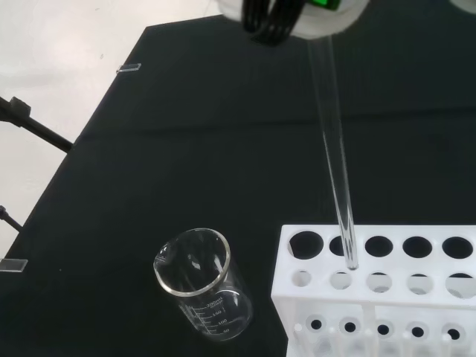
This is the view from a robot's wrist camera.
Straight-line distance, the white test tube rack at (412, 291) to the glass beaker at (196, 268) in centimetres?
~19.9 cm
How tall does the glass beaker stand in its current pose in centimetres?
~9.8 cm
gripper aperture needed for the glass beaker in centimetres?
~5.7 cm
